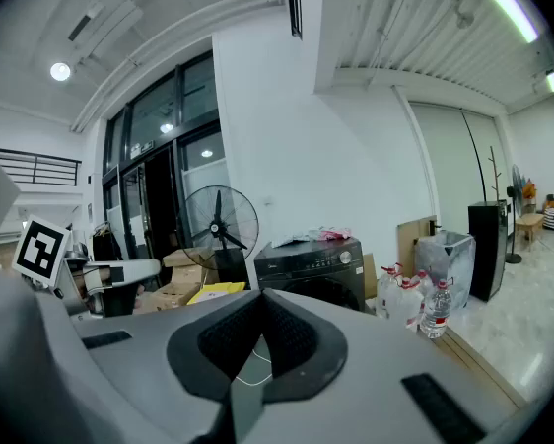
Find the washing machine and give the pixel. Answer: (313,268)
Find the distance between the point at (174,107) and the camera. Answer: Approximately 1.83 m.
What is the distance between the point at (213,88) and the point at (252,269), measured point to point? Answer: Somewhere around 2.85 m.
